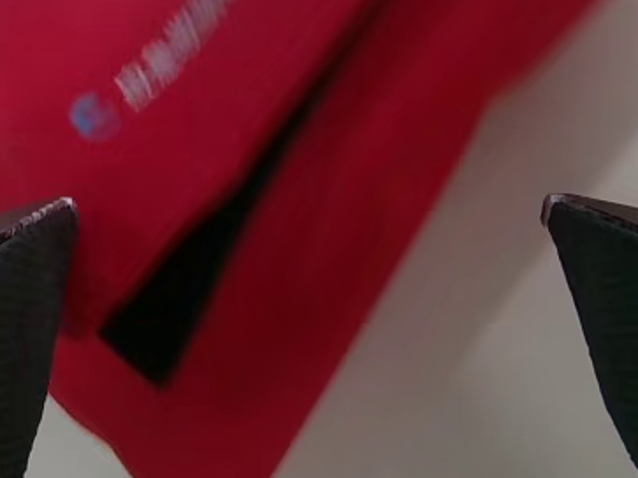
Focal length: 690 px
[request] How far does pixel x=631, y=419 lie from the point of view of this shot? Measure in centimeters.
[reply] around 8.7 centimeters
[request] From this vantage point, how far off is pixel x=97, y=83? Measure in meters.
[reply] around 0.125 meters
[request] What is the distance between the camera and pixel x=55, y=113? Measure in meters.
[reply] around 0.127 meters
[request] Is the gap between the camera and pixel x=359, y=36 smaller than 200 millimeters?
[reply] yes
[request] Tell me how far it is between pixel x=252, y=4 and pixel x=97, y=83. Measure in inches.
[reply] around 1.4 inches
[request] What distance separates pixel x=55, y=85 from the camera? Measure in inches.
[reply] around 5.1 inches
